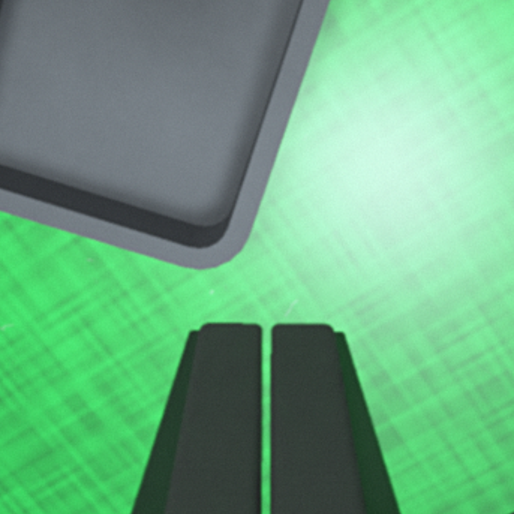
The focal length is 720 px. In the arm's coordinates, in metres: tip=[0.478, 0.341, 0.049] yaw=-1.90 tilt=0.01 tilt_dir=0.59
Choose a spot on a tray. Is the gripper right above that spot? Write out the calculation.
Tray: pixel (122, 51)
Spot straight below the gripper: (272, 152)
Offset right in the image ≈ -0.046 m
Offset up in the image ≈ 0.034 m
Image right, in the arm's axes = (cos(yaw), sin(yaw)) = (cos(-1.90), sin(-1.90)) = (-0.323, -0.946)
Image up, in the arm's axes = (-sin(yaw), cos(yaw)) = (0.946, -0.323)
Move = offset right × image right + offset up × image up = -0.046 × (-0.323, -0.946) + 0.034 × (0.946, -0.323) = (0.047, 0.033) m
Goal = tip + move = (0.478, 0.341) + (0.047, 0.033) = (0.525, 0.374) m
Length of the move = √(0.047² + 0.033²) = 0.057 m
Lined up (within 0.02 m)? 0.057 ≥ 0.02, so no
